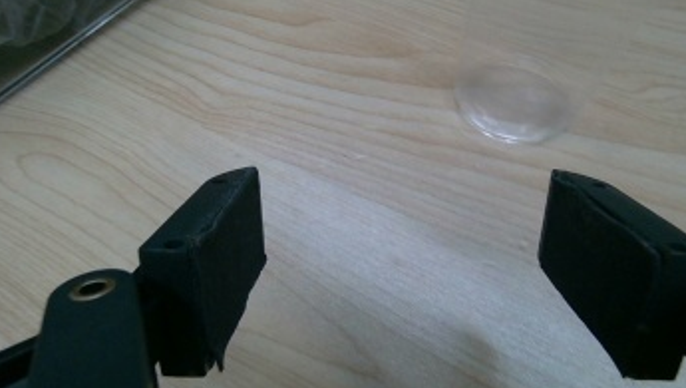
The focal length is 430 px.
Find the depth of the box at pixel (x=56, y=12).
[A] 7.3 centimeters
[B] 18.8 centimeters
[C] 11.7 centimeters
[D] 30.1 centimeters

B

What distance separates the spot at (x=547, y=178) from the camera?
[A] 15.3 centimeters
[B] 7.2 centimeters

A

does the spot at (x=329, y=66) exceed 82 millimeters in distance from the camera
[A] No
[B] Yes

B

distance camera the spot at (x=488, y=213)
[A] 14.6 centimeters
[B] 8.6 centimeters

A

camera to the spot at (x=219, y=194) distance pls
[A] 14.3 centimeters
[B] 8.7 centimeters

B

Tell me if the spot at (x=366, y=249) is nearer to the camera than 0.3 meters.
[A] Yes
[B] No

A

